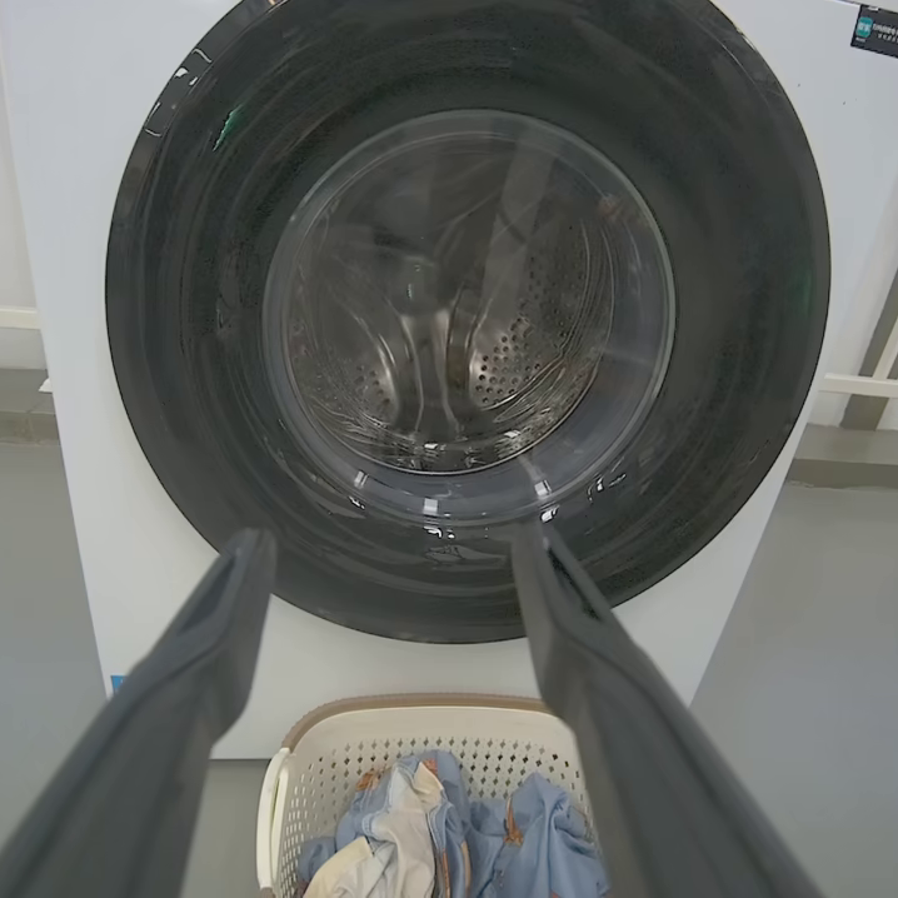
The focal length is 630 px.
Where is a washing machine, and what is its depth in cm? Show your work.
Position in the image: (454, 233)
Endpoints: (50, 377), (814, 377)
Size in the image = 814 - 50 = 764 px
Real size ≈ 50.5 cm
Distance = focal length · real size / size in the image = 630 · 50.5 / 764 = 41.6 cm
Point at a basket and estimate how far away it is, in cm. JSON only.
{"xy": [509, 743], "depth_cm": 55.2}
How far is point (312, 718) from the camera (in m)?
0.507
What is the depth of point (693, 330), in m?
0.418
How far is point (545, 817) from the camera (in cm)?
45.2
